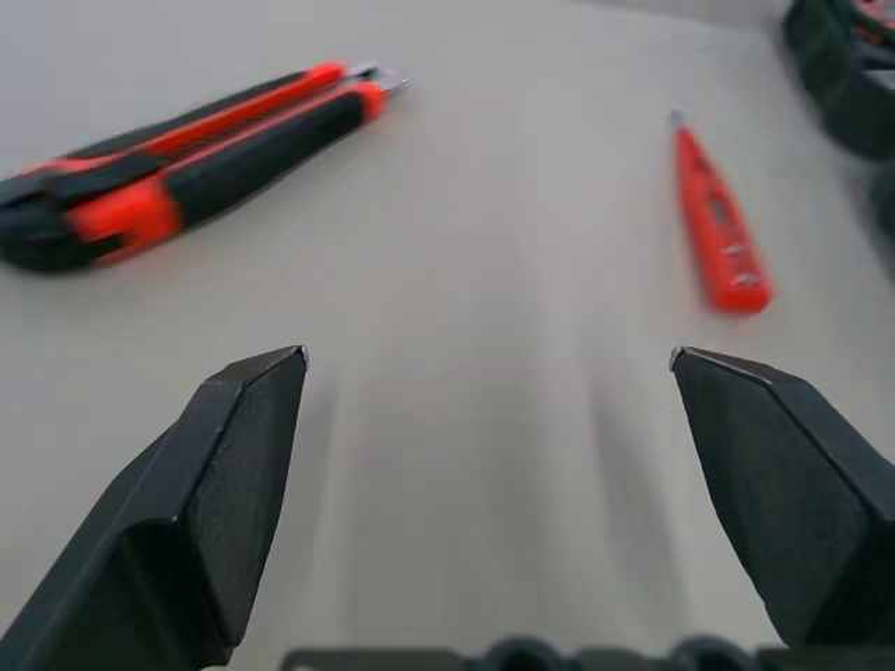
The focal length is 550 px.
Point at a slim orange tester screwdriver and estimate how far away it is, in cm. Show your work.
Pixel: (716, 231)
Endpoints: (684, 225), (736, 204)
Size in the image = √((736 − 684)² + (225 − 204)²) = 56 px
Actual size ≈ 1.9 cm
Distance = focal length × actual size / size in the image = 550 × 1.9 / 56 = 18.7 cm
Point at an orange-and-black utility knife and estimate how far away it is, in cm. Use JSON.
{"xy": [183, 168], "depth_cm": 15.8}
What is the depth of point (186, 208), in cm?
15.7
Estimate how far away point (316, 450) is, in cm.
12.5
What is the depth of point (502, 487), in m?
0.125
